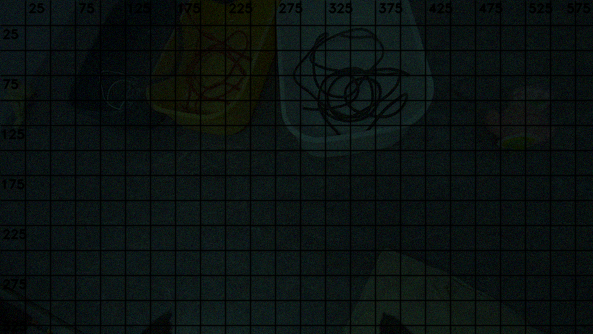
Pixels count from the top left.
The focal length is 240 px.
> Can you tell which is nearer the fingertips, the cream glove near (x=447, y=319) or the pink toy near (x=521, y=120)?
the cream glove
